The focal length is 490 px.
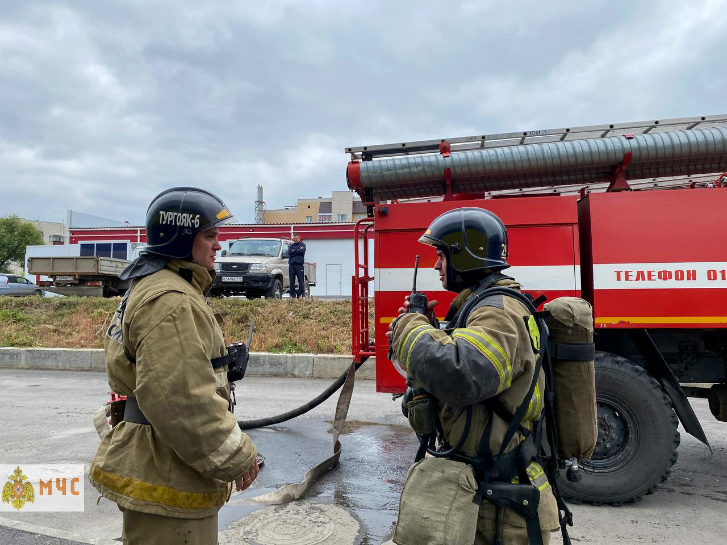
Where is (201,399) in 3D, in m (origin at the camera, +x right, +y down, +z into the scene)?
(-0.54, 0.42, 1.62)

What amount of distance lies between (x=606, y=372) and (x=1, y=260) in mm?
57633

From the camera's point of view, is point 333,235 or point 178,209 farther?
point 333,235

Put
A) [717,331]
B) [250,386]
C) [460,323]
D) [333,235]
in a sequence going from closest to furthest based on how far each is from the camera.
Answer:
[460,323]
[717,331]
[250,386]
[333,235]

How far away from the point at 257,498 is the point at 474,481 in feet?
8.18

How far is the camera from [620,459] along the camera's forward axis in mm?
3865

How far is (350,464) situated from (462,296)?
9.98ft

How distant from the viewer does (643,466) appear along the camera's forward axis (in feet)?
12.5

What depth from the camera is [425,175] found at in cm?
470

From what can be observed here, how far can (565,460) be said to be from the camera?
225cm

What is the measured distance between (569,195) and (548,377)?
281 cm

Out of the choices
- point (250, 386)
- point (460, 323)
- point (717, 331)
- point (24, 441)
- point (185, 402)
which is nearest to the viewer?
point (185, 402)

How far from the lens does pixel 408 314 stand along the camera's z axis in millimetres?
1951

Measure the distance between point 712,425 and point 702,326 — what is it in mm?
3047

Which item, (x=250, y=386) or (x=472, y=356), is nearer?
(x=472, y=356)

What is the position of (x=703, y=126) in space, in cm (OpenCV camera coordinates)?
(325, -139, 466)

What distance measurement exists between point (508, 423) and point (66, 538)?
2.95m

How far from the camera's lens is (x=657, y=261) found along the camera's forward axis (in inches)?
158

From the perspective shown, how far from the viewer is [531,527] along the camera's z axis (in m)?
1.77

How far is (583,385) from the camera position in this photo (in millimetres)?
2137

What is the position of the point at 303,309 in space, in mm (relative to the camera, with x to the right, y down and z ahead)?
(-1424, 863, 11484)

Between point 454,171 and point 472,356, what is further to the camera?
point 454,171

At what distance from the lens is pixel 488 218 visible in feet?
7.28
